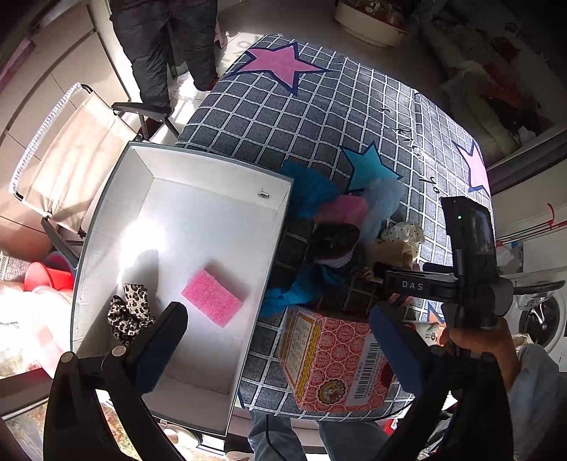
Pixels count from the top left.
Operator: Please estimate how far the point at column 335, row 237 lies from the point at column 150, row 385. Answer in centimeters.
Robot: 22.5
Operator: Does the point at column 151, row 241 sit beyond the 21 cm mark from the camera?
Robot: yes
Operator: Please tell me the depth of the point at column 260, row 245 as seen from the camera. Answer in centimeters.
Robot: 28.9
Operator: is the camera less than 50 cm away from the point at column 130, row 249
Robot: yes
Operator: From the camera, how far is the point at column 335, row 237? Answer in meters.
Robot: 0.243
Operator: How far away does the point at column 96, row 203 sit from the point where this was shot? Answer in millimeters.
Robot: 540
